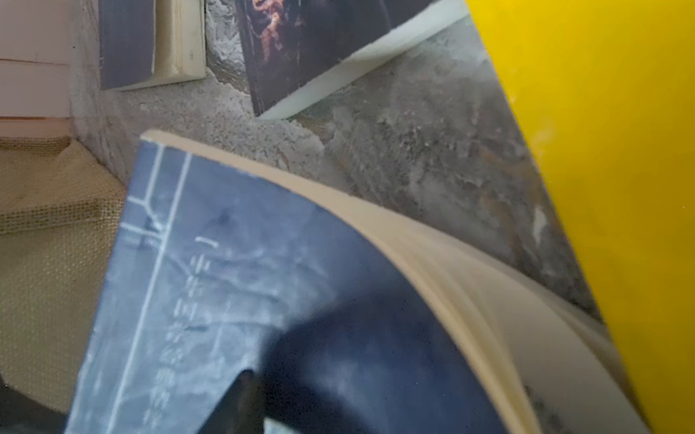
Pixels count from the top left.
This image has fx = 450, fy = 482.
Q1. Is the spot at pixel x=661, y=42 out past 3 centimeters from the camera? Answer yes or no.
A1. yes

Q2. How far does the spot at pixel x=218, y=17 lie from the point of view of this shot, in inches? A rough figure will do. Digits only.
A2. 8

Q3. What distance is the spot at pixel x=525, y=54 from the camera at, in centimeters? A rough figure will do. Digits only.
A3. 7

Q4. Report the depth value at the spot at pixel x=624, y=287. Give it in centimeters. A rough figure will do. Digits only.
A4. 7

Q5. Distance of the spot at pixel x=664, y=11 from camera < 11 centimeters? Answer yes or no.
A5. yes

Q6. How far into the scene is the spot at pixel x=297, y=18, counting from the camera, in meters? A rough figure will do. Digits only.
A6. 0.13

